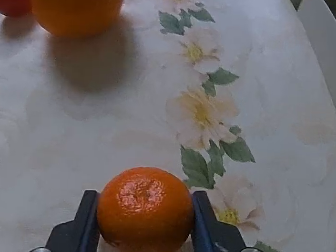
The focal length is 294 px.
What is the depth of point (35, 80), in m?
0.169
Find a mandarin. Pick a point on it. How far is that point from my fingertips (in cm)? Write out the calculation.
Where the fingertips would meet: pixel (145, 207), depth: about 12.9 cm
Mandarin: pixel (145, 216), depth: about 9.7 cm
Ahead = object depth - fingertip depth = 9.7 - 12.9 = -3.2 cm
Right of the fingertips: about 0.0 cm
Down from the fingertips: about -0.6 cm
Distance = sqrt(ahead^2 + right^2 + down^2) = sqrt((-3.2)^2 + 0.0^2 + (-0.6)^2) = 3.3 cm
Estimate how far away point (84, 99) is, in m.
0.162
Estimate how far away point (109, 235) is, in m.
0.100
